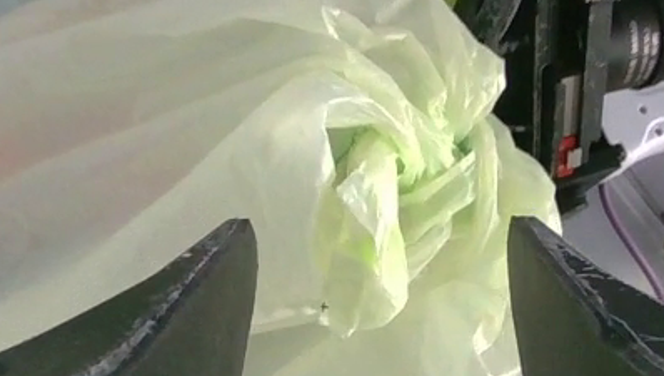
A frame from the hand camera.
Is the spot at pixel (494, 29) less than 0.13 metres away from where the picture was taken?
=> No
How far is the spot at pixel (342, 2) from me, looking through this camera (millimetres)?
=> Depth: 229 millimetres.
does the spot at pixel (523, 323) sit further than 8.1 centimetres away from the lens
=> Yes
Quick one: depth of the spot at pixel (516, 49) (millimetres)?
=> About 288 millimetres from the camera.
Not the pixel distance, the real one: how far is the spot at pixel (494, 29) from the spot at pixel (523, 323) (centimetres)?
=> Just about 17.6 centimetres.
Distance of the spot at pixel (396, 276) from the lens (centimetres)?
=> 20.6 centimetres or so.
